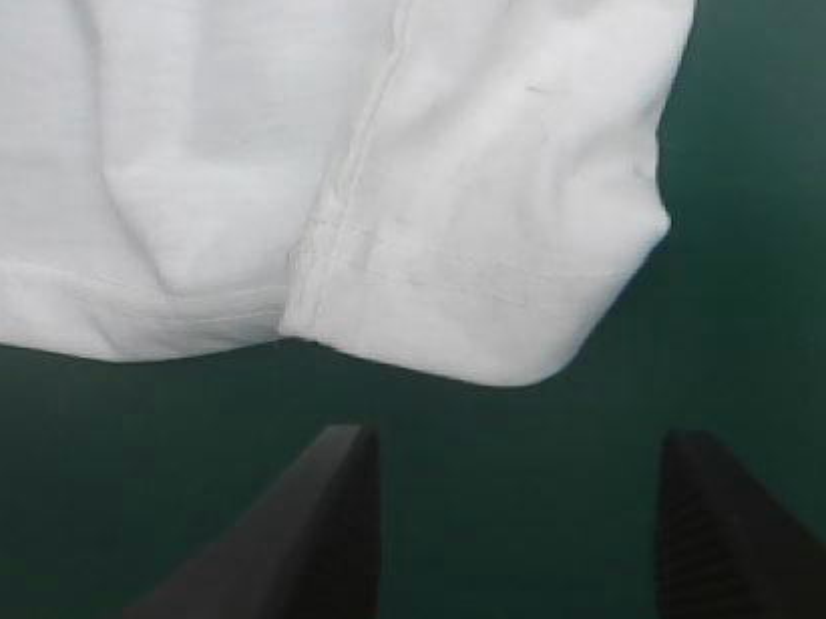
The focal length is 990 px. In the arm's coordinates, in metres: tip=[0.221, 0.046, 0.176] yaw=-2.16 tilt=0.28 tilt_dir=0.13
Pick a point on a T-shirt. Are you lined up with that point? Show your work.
T-shirt: pixel (230, 75)
Going straight down, the gripper lands at: (588, 340)
Gap right in the image ≈ -0.081 m
Gap up in the image ≈ 0.051 m
Image right, in the arm's axes = (cos(yaw), sin(yaw)) = (cos(-2.16), sin(-2.16)) = (-0.556, -0.831)
Image up, in the arm's axes = (-sin(yaw), cos(yaw)) = (0.831, -0.556)
Move = gap right · image right + gap up · image up = -0.081 · (-0.556, -0.831) + 0.051 · (0.831, -0.556) = (0.087, 0.039) m
Goal = tip + move = (0.221, 0.046) + (0.087, 0.039) = (0.308, 0.085) m
Length of the move = √(0.087² + 0.039²) = 0.095 m
Lined up (within 0.02 m)? 0.095 ≥ 0.02, so no
